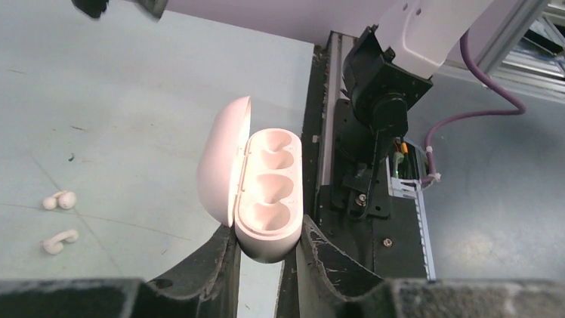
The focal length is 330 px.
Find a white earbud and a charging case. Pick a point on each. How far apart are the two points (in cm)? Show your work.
White earbud: pixel (51, 245), depth ≈ 28.3 cm
Charging case: pixel (249, 169), depth ≈ 12.5 cm
Difference in the image plane ≈ 19.7 cm
Depth difference = 28.3 - 12.5 = 15.8 cm
Distance = sqrt(difference in the image plane^2 + depth difference^2) = sqrt(19.7^2 + 15.8^2) = 25.3 cm
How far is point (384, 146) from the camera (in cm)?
36.7
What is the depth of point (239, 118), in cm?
12.4
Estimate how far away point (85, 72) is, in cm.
45.0
